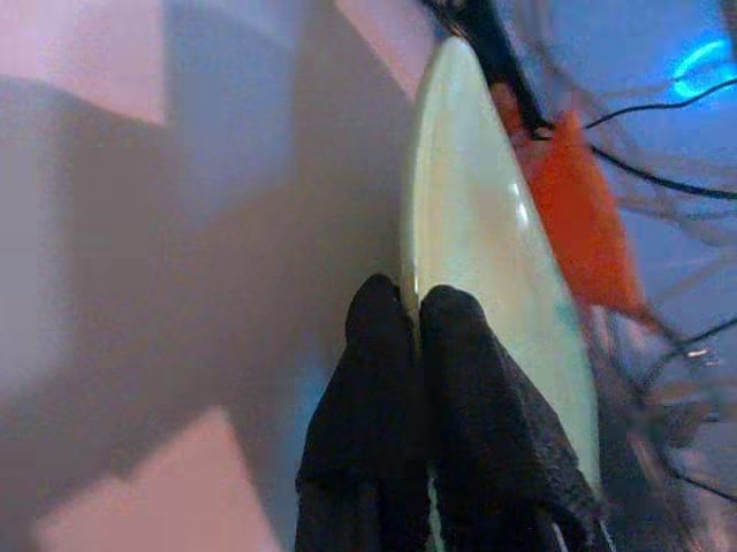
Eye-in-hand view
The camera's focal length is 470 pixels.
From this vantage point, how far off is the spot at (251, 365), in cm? 10.5
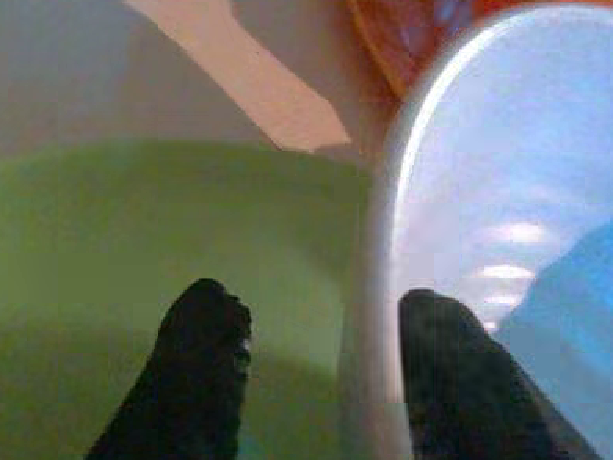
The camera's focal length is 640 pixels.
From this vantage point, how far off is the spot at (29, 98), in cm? 15.5
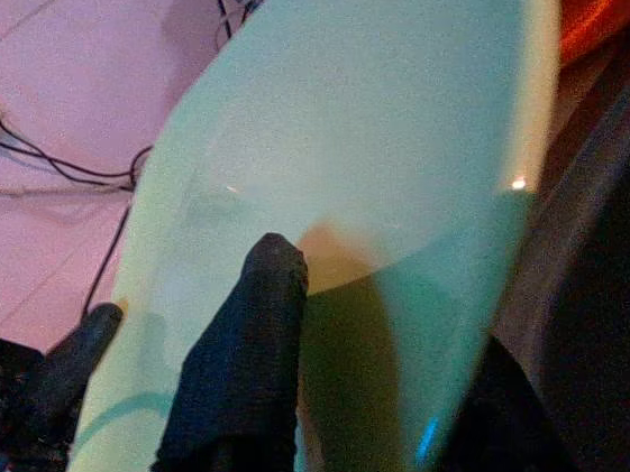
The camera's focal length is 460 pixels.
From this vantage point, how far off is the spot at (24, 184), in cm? 64.3
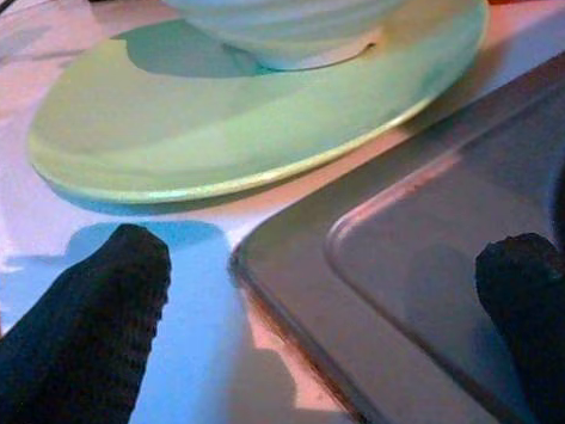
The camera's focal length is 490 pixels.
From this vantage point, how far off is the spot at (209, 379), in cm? 12.0
